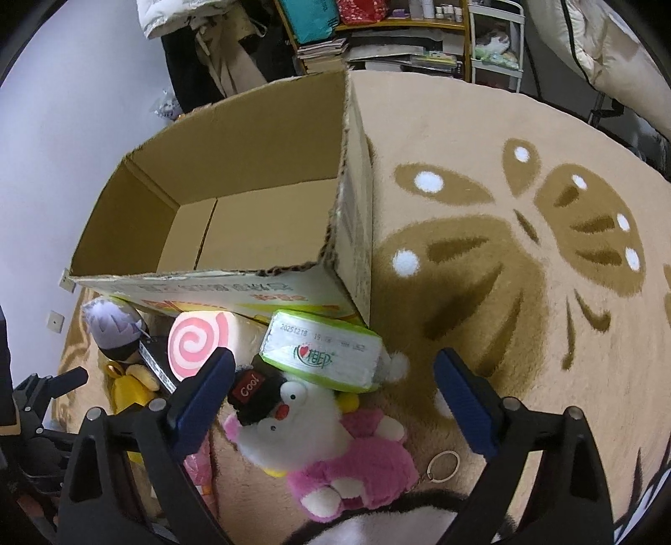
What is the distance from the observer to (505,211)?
0.600ft

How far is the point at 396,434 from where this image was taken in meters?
0.128

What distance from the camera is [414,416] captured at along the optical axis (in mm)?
146

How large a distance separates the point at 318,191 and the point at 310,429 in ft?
0.638

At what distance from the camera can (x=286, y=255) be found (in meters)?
0.212

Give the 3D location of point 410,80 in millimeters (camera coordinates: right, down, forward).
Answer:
(121, -316, 312)

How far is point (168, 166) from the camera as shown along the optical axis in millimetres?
211

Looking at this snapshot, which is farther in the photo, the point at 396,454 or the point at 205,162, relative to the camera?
the point at 205,162

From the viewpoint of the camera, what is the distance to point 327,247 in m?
0.081

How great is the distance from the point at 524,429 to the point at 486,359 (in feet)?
0.359

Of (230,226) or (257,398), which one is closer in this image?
(257,398)

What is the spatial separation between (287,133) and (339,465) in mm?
230

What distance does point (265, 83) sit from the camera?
2.785 feet

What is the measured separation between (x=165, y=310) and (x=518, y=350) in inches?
10.80

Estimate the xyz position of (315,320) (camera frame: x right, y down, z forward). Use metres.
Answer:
(-0.009, 0.019, 0.115)

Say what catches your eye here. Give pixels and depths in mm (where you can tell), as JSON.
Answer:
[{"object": "beige patterned rug", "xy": [524, 260], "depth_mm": 164}, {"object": "key ring", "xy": [442, 465]}, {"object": "green tissue pack", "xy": [323, 352], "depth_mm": 108}, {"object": "open cardboard box", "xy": [235, 209], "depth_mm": 250}]

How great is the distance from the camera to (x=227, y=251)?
0.230 meters

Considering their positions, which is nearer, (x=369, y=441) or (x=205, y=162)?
(x=369, y=441)
